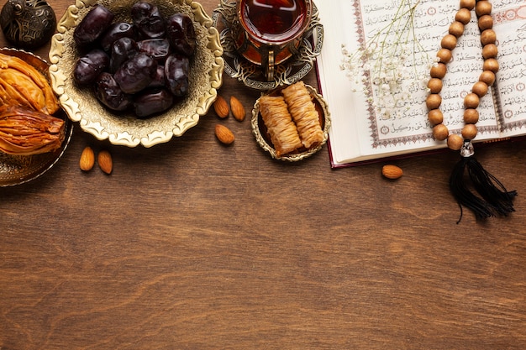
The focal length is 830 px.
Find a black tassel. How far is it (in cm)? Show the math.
Pixel: (481, 185)
Opposite edges: (458, 162), (504, 216)
Size in the image = √((504 − 458)² + (216 − 162)²) = 71 px
Physical size ≈ 7.0 cm
Distance = focal length × physical size ÷ size in the image = 830 × 7.0 ÷ 71 = 81.8 cm
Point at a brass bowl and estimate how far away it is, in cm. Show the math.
Pixel: (266, 137)
Opposite edges: (255, 138), (329, 115)
Size in the image = √((329 − 255)² + (138 − 115)²) = 77 px
Physical size ≈ 7.5 cm
Distance = focal length × physical size ÷ size in the image = 830 × 7.5 ÷ 77 = 80.8 cm
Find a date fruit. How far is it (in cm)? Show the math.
Pixel: (181, 33)
Opposite edges: (176, 13), (188, 55)
Size in the image = √((188 − 176)² + (55 − 13)²) = 44 px
Physical size ≈ 4.0 cm
Distance = focal length × physical size ÷ size in the image = 830 × 4.0 ÷ 44 = 75.5 cm
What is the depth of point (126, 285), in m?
0.817
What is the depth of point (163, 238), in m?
0.819
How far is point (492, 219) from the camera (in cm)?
83.1
